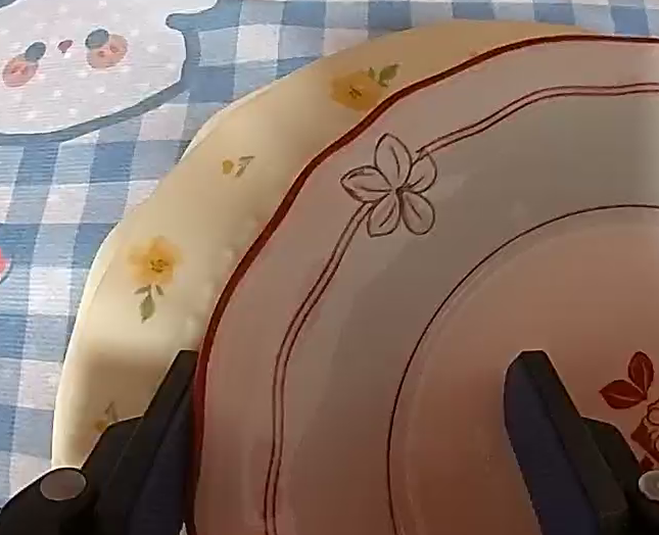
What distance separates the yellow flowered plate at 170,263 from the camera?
Close to 13.5 centimetres.

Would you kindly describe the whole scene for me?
A plate with a dark red rim and an outlined flower overlaps a cream plate decorated with small yellow flowers. They rest on a blue and white checked cloth that has a white cartoon face printed on it. Two dark gripper fingers reach in from the bottom of the view.

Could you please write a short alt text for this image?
Two floral plates overlapping on a checked cloth beneath a gripper.

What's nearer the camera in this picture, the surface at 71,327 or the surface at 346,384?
The surface at 346,384, I think.

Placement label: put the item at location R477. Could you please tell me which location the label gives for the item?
Location R477

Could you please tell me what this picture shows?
It shows two overlapping plates with floral designs on a blue and white checked cloth, with dark gripper fingers at the bottom edge.

